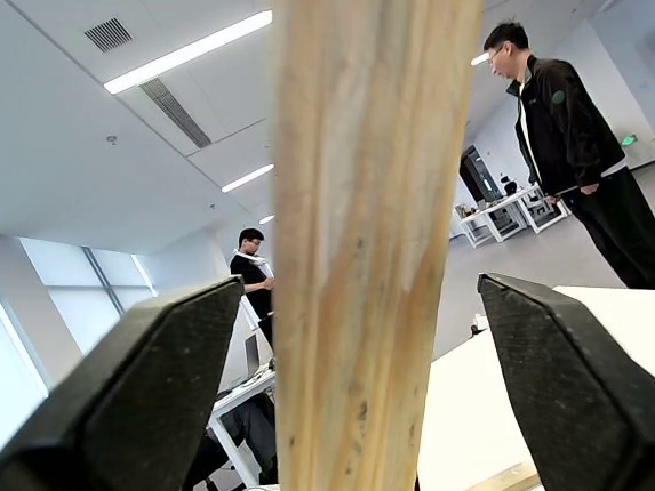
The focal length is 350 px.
- depth to pixel <397, 348>: 8.7 centimetres.
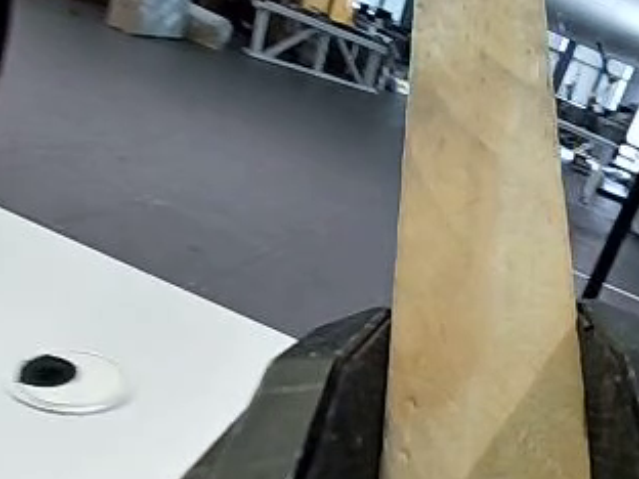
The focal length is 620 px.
- depth to pixel <517, 316>: 8.8 centimetres.
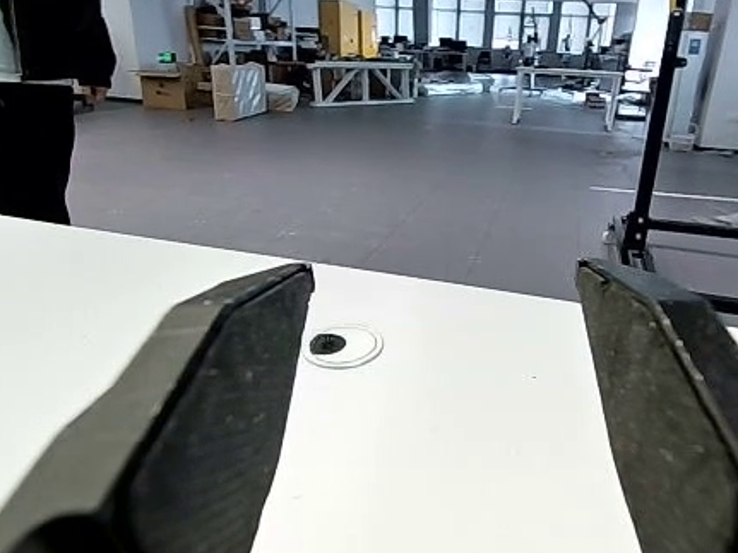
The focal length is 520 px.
- depth to pixel <214, 382>: 6.8 centimetres.
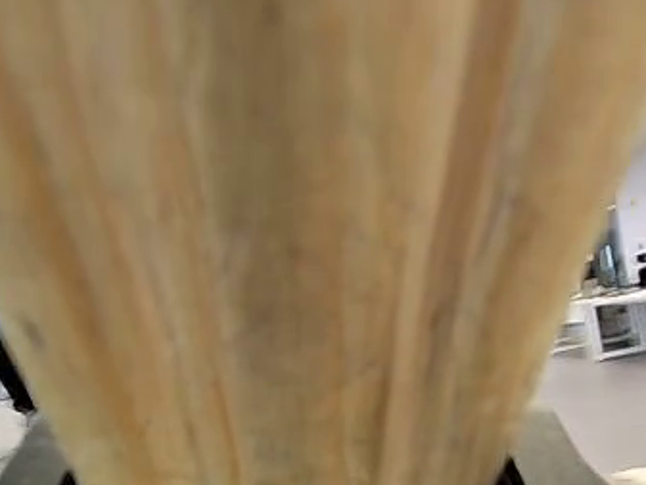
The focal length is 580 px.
- depth to pixel <108, 92>: 4.1 centimetres.
